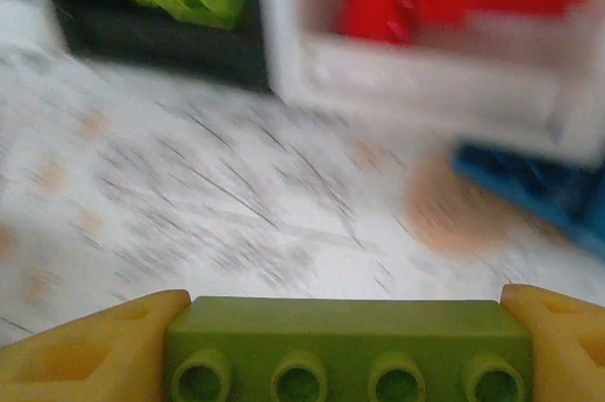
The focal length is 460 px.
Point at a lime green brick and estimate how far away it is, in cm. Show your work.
Pixel: (246, 358)
Edges: (165, 358), (531, 358)
Apparent size = 531 - 165 = 366 px
Physical size ~ 5.8 cm
Depth = focal length * physical size / apparent size = 460 * 5.8 / 366 = 7.3 cm
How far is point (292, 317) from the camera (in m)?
0.08
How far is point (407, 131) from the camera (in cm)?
20.0
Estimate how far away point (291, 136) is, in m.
0.21
